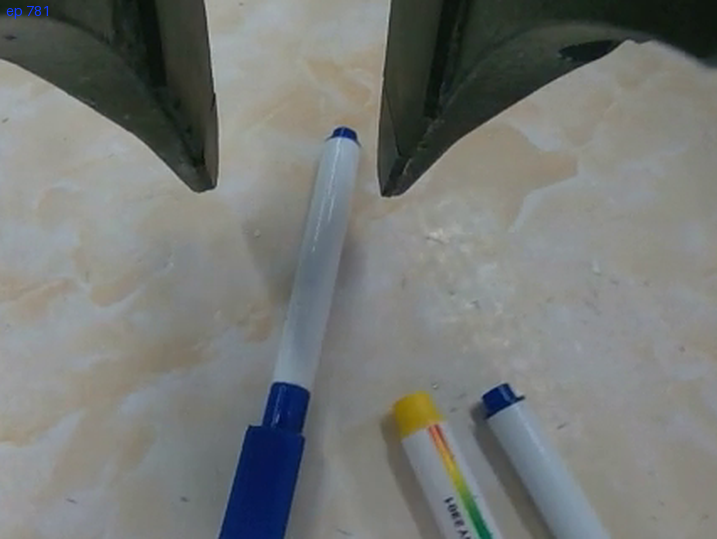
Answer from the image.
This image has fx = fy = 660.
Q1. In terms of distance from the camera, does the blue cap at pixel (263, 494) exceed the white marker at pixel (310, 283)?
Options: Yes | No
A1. No

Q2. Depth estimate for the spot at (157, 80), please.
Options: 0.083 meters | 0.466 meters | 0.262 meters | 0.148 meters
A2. 0.083 meters

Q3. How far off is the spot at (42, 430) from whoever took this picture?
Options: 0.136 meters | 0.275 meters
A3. 0.136 meters

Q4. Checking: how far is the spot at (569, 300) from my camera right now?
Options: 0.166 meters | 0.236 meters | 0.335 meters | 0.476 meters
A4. 0.166 meters

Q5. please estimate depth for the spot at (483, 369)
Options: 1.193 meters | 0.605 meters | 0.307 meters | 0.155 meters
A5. 0.155 meters

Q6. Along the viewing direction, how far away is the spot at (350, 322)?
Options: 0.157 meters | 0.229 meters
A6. 0.157 meters

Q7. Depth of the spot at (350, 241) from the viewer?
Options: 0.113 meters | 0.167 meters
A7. 0.167 meters

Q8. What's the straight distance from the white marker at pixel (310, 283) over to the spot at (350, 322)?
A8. 0.013 meters

